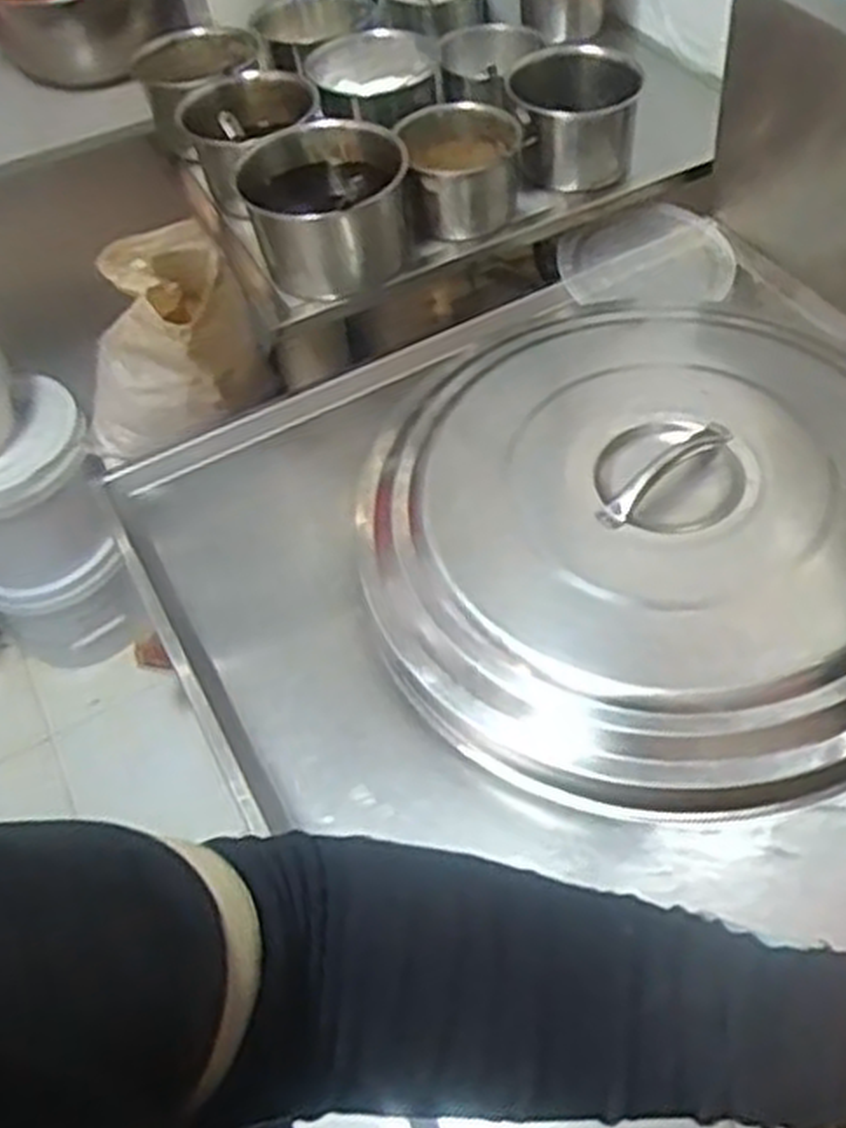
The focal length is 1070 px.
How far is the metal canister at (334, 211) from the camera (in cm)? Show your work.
Opposite edges: (322, 118), (322, 305)
Real size ≈ 17.1 cm
Size in the image = 305 − 118 = 187 px
Distance = focal length × real size / size in the image = 1070 × 17.1 / 187 = 97.8 cm
